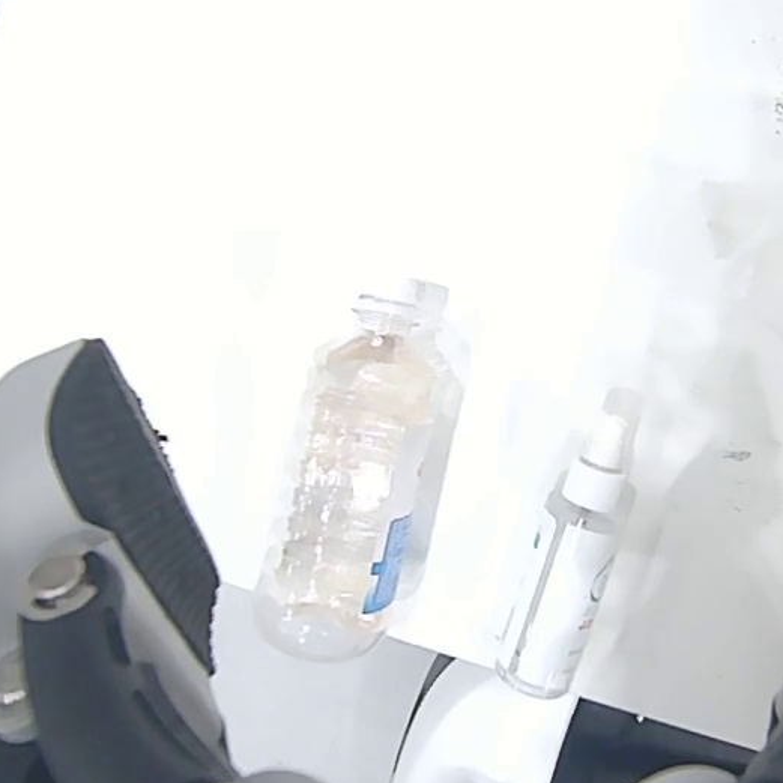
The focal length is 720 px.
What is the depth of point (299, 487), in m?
0.380
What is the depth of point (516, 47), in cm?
34.1
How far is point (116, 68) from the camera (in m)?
0.362
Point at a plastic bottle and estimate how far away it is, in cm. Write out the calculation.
Position in the image: (577, 529)
Edges: (527, 692), (616, 416)
Apparent size = √((616 − 527)² + (692 − 416)²) = 290 px
True size ≈ 13.8 cm
Distance from the camera = focal length × true size / apparent size = 720 × 13.8 / 290 = 34.3 cm
